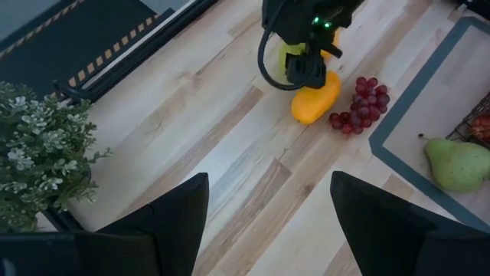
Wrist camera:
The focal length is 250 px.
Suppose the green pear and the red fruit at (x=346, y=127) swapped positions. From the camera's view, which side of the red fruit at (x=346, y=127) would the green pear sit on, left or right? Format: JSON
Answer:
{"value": "left"}
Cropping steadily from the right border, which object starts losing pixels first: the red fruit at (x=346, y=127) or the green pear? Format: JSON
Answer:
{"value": "the green pear"}
